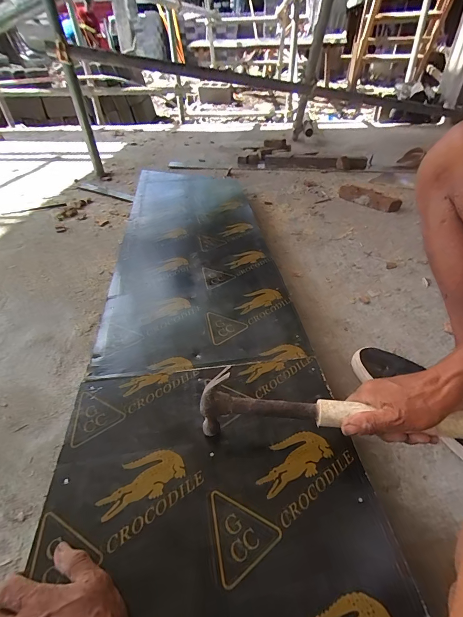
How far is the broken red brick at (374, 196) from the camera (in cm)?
120.7
